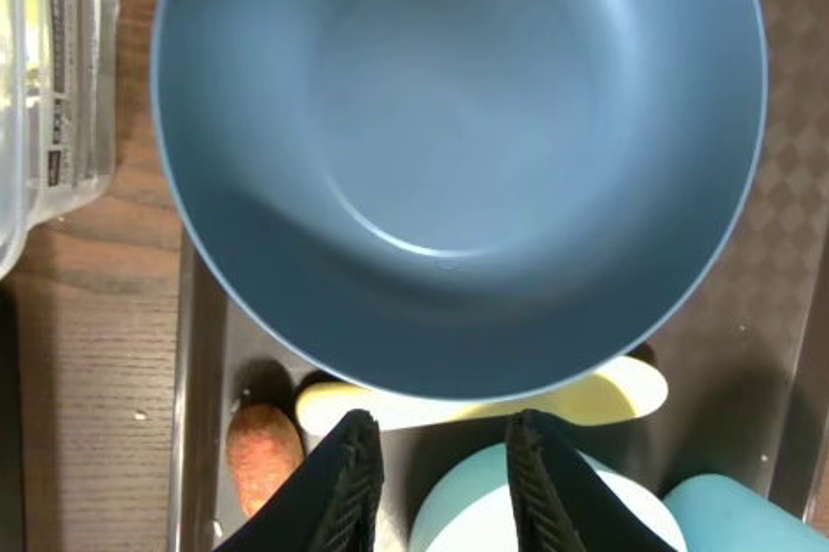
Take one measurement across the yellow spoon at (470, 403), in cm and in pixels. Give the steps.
Physical span ~ 16.0 cm
Edges: (299, 418), (668, 386)
Apparent span = sqrt((668 - 299)**2 + (418 - 386)**2) = 370 px
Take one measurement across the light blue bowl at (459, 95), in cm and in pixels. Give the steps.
Physical span ~ 19.5 cm
Edges: (164, 161), (754, 161)
Apparent span = 754 - 164 = 590 px
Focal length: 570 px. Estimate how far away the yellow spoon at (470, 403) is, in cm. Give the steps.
Distance from the camera = focal length * physical span / apparent span = 570 * 16.0 / 370 = 24.6 cm
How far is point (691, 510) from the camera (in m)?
0.260
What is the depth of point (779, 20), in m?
0.249
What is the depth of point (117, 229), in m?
0.210
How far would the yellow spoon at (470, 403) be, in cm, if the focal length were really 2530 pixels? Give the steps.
Distance from the camera = focal length * physical span / apparent span = 2530 * 16.0 / 370 = 109.4 cm
